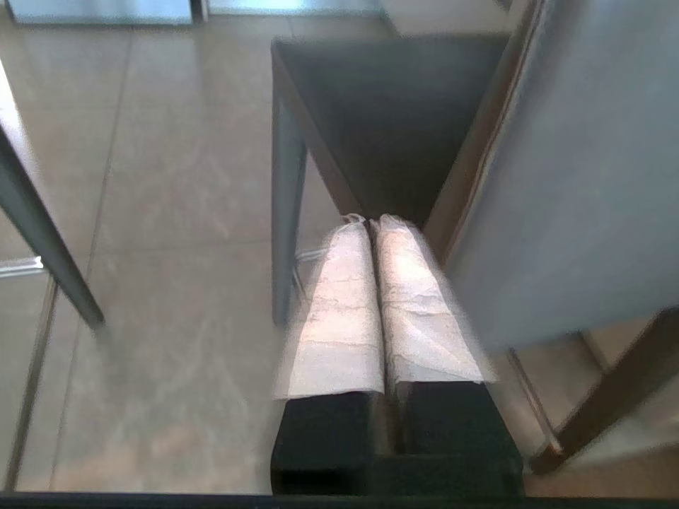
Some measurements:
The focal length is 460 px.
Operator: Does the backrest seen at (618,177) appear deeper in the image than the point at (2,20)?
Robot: Nope.
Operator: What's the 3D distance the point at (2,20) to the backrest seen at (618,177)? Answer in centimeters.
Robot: About 210.7 centimeters.
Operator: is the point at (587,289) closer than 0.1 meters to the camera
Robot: Nope.
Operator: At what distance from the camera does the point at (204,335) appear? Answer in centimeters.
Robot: About 88.5 centimeters.
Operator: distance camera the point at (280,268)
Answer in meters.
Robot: About 0.776 meters.
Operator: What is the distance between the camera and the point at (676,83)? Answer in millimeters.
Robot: About 173 millimeters.
